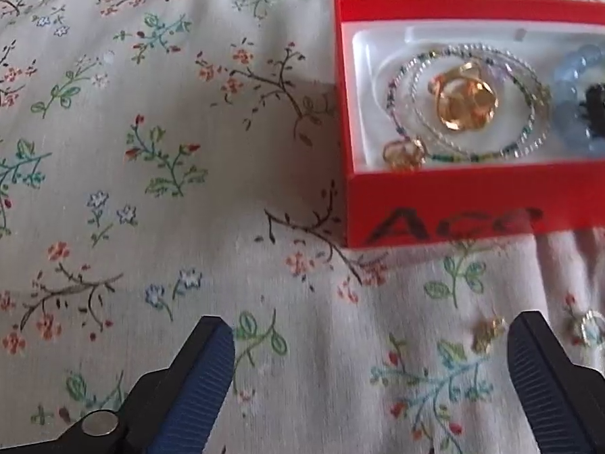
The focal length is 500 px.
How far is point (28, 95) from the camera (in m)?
0.219
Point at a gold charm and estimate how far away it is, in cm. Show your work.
Position in the image: (466, 103)
Opposite edges: (450, 70), (478, 129)
Span in the image = √((478 - 450)² + (129 - 70)²) = 65 px
True span ≈ 2.7 cm
Distance = focal length × true span / span in the image = 500 × 2.7 / 65 = 20.8 cm
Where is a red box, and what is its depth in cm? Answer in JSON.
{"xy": [473, 201], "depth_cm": 17.9}
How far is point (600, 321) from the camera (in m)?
0.193
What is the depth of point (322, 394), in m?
0.169
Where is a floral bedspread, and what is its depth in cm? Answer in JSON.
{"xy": [86, 137], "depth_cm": 21.1}
